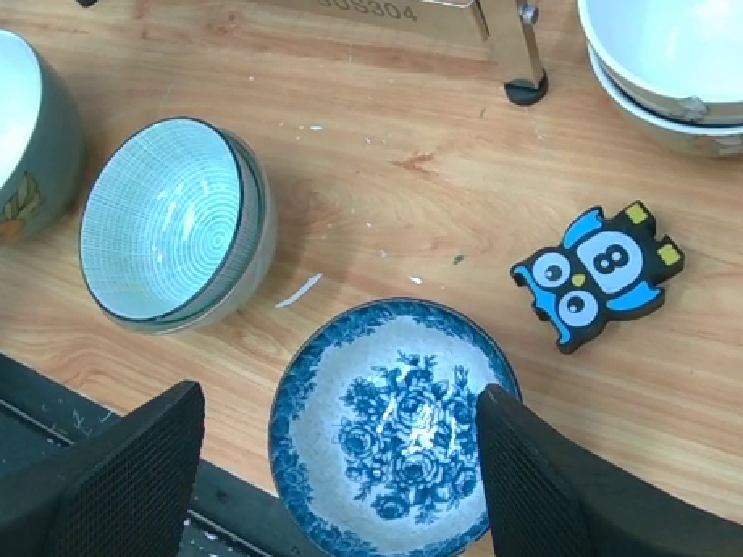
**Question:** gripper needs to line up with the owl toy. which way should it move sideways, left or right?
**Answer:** right

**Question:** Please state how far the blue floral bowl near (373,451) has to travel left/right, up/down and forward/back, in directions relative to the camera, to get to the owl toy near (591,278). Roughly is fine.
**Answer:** 102 mm to the right, then 86 mm up, then 24 mm back

